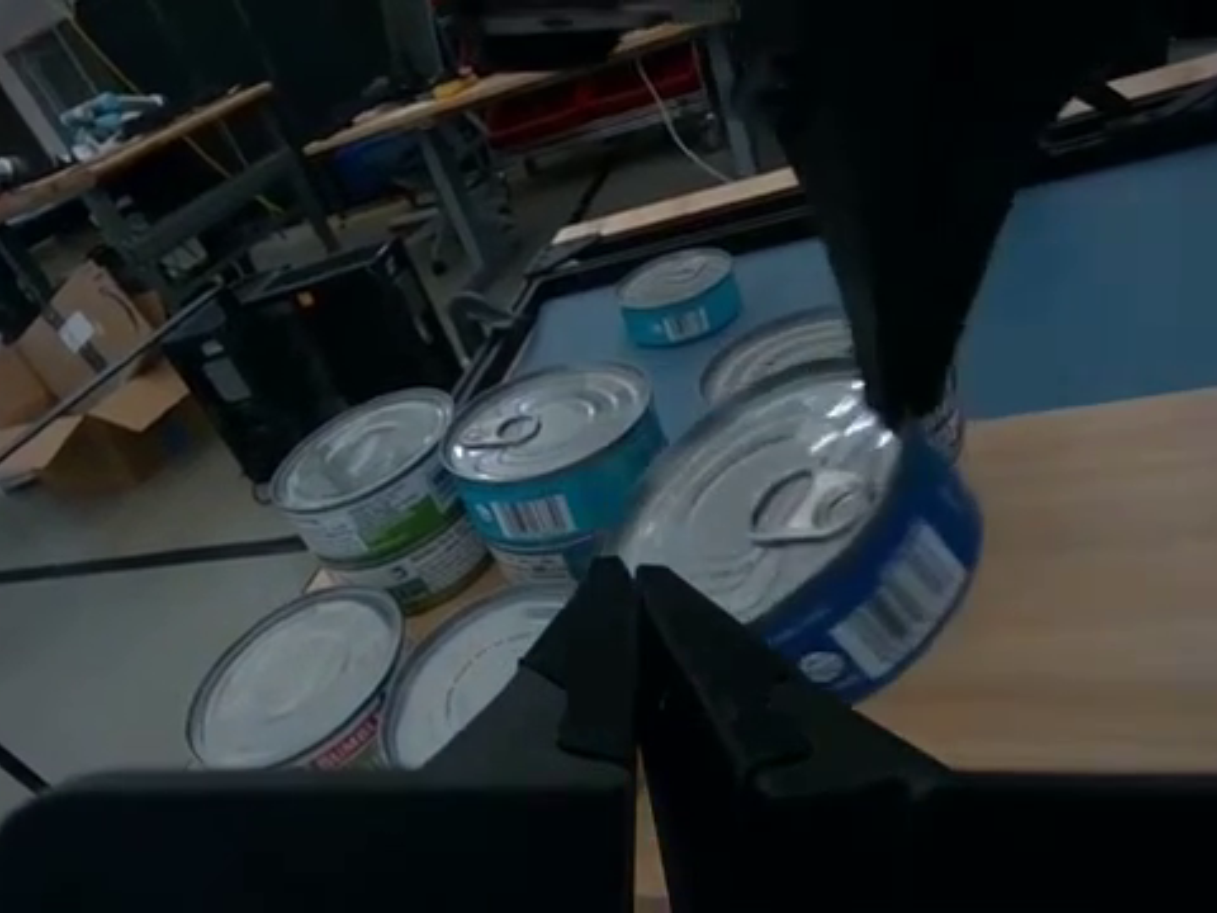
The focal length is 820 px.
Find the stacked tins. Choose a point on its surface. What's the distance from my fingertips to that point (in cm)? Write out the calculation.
Where the fingertips would meet: at (649, 607), depth ~ 11.0 cm
Stacked tins: at (515, 495), depth ~ 29.6 cm
Forward = object depth - fingertip depth = 29.6 - 11.0 = 18.6 cm
Right of the fingertips ~ -3.1 cm
Down from the fingertips ~ -0.8 cm
Total distance = sqrt(forward**2 + right**2 + down**2) = sqrt(18.6**2 + (-3.1)**2 + (-0.8)**2) = 18.9 cm
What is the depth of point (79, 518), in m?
2.93
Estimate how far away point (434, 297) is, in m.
3.40
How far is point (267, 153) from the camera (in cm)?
381.2
